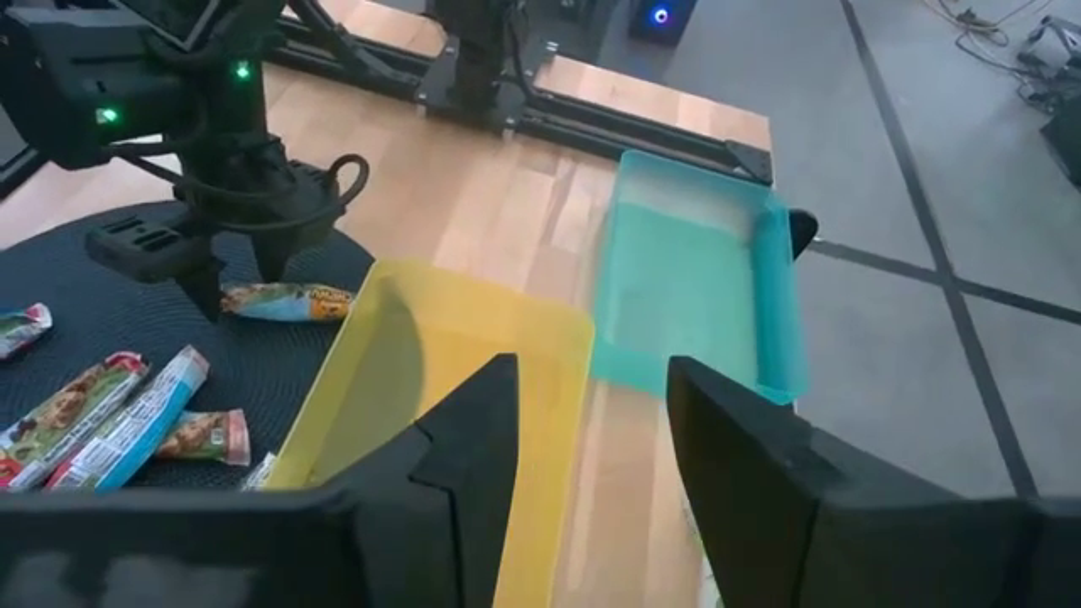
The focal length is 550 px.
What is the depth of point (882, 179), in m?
2.351
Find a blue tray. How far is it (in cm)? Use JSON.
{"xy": [696, 277], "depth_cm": 59.1}
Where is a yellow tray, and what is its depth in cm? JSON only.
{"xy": [433, 321], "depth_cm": 48.8}
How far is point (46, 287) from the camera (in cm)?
43.9
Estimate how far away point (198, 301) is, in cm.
41.3
